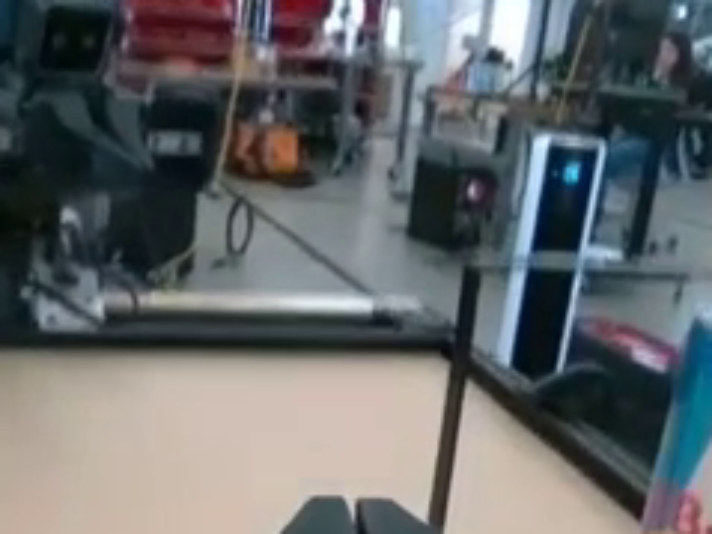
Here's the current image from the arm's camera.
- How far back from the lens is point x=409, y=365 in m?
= 0.797
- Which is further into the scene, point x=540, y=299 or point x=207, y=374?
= point x=540, y=299
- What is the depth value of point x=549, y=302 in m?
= 2.536
